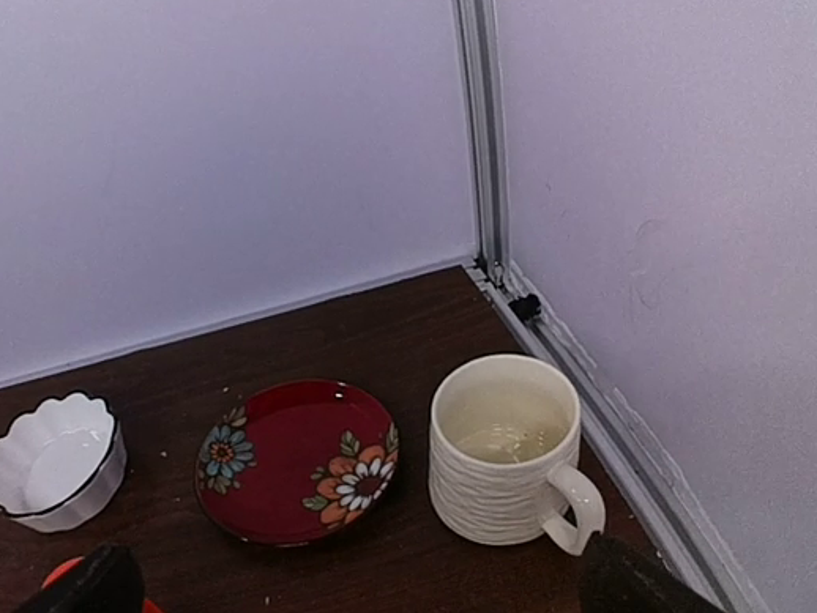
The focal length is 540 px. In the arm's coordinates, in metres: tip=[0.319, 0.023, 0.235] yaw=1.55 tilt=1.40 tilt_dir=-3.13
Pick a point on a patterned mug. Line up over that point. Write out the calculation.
Patterned mug: at (507, 479)
Where the gripper would land: below the picture
Error right in the picture ≈ 0.053 m
Error up in the picture ≈ 0.125 m
Picture right, in the arm's axes = (cos(yaw), sin(yaw)) = (cos(1.55), sin(1.55)) = (0.021, 1.000)
Picture up, in the arm's axes = (-sin(yaw), cos(yaw)) = (-1.000, 0.021)
Move = error right × picture right + error up × picture up = 0.053 × (0.021, 1.000) + 0.125 × (-1.000, 0.021) = (-0.124, 0.056) m
Target = tip + move = (0.319, 0.023) + (-0.124, 0.056) = (0.195, 0.079) m
Distance to move = √((-0.124)² + 0.056²) = 0.136 m
Lined up before the move (within 0.02 m)? 0.136 ≥ 0.02, so no
